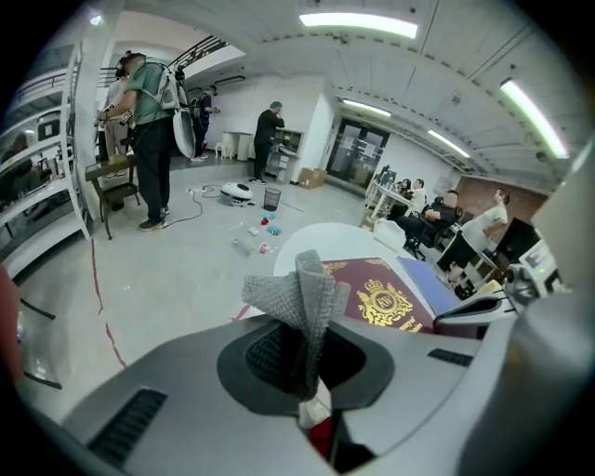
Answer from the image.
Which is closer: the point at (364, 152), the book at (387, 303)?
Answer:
The book at (387, 303).
